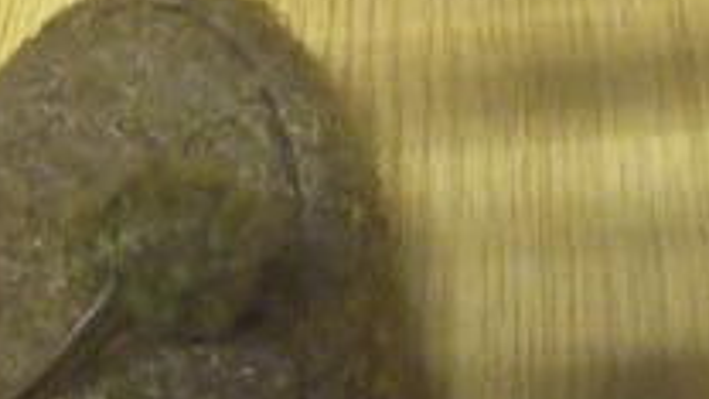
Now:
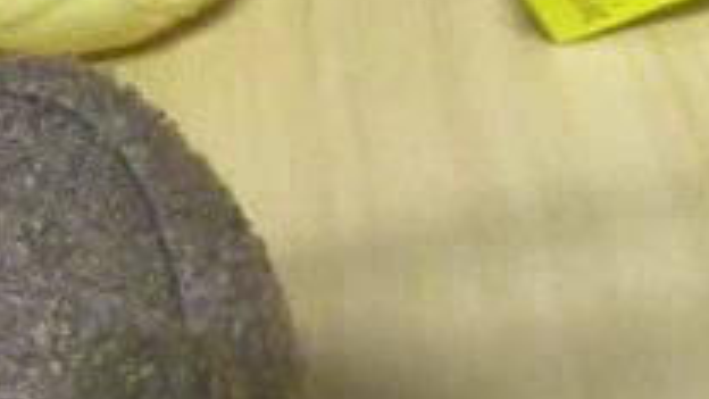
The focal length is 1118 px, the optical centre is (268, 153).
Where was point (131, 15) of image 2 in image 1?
out of view
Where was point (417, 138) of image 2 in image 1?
out of view
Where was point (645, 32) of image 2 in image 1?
out of view
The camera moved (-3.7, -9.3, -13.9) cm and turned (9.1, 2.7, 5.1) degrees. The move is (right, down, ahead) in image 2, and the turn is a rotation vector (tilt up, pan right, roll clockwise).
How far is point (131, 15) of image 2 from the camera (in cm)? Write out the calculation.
In image 1: out of view, so can't triangulate
Depth ≈ 46.7 cm
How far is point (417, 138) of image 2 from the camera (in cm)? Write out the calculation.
In image 1: out of view, so can't triangulate
Depth ≈ 43.9 cm
